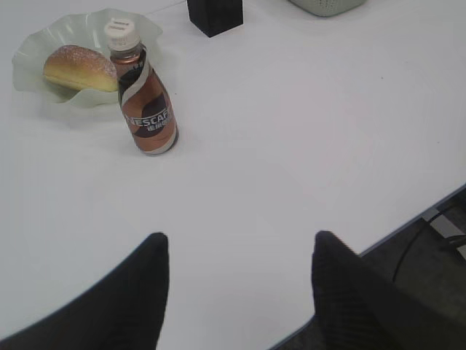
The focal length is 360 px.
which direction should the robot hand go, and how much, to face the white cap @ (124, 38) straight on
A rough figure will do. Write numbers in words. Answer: left: eleven centimetres / up: six centimetres
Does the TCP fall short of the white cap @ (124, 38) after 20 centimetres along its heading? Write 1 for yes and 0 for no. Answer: 1
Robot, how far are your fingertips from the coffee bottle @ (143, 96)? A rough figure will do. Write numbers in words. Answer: thirty-one centimetres
